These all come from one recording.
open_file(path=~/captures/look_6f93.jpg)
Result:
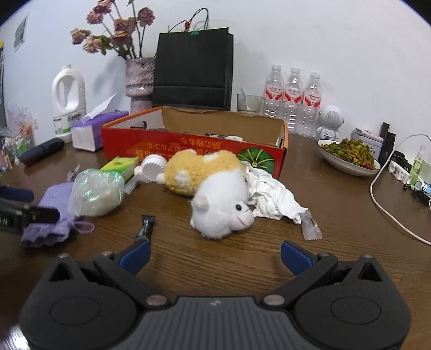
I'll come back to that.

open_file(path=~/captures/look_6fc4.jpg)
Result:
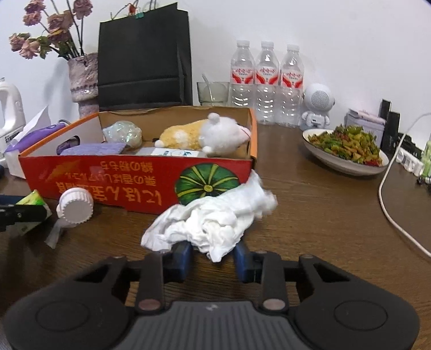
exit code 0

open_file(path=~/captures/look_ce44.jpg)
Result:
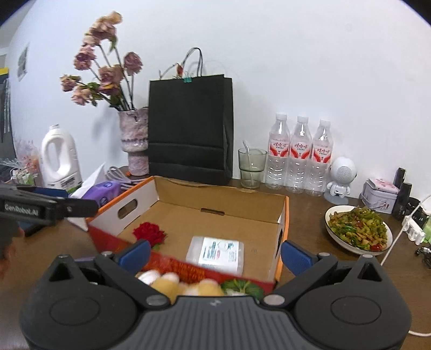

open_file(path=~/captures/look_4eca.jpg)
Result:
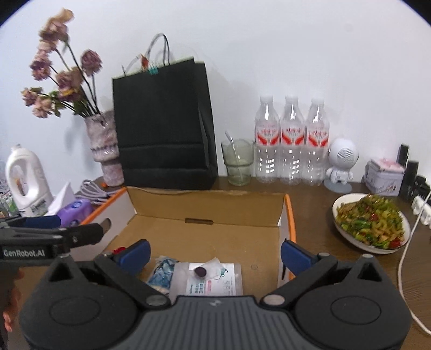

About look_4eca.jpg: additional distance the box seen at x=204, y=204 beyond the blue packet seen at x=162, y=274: 115 mm.
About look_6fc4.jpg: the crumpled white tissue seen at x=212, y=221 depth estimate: 137 mm.
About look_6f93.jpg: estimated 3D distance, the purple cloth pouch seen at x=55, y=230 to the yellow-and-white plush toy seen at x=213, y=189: 185 mm.
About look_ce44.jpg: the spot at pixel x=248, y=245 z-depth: 373 mm.
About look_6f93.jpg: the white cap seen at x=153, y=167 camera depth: 285 mm.
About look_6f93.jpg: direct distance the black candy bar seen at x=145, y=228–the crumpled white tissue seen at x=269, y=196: 148 mm.
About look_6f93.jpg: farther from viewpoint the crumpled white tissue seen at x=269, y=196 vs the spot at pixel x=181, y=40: The spot at pixel x=181, y=40.
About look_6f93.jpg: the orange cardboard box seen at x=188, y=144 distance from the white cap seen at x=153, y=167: 62 mm.
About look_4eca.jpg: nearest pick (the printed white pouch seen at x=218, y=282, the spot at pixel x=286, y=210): The printed white pouch seen at x=218, y=282.
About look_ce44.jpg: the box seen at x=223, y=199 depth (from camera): 455 mm.
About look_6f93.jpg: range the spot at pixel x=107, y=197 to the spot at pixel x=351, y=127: 747 mm.
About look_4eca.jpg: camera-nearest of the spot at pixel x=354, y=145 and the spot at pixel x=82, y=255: The spot at pixel x=82, y=255.
